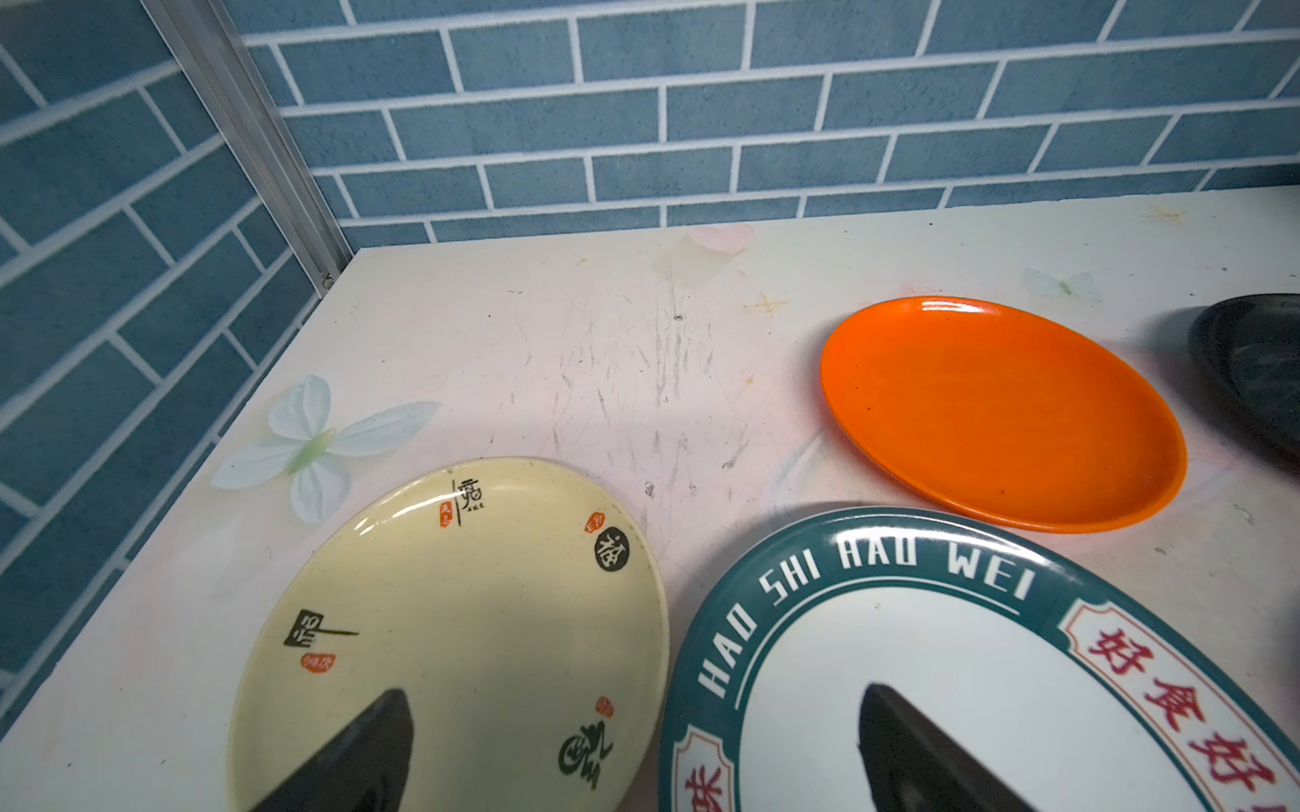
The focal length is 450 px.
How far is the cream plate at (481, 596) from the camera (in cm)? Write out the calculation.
Physical size ≈ 16.1 cm
Edges: (260, 635), (668, 634)
Apparent size = √((668 − 260)² + (635 − 634)²) = 408 px
Distance from the camera = focal length × physical size / apparent size = 450 × 16.1 / 408 = 17.8 cm
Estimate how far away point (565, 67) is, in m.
0.34
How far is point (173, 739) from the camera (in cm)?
16.7
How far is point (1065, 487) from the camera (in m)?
0.20
